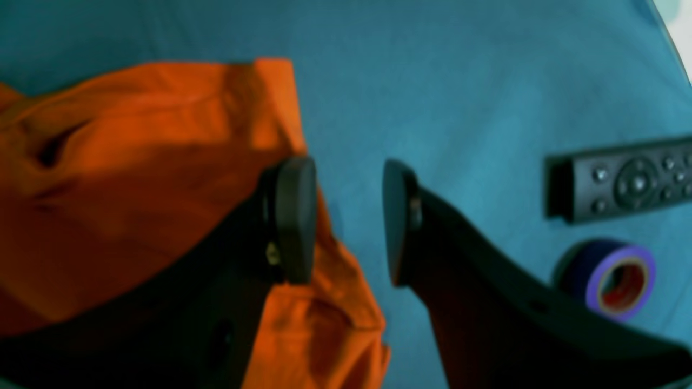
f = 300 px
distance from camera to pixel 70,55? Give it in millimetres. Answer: 131
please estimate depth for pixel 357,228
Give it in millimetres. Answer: 165
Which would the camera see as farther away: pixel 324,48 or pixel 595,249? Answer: pixel 595,249
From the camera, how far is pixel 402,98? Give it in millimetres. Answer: 155
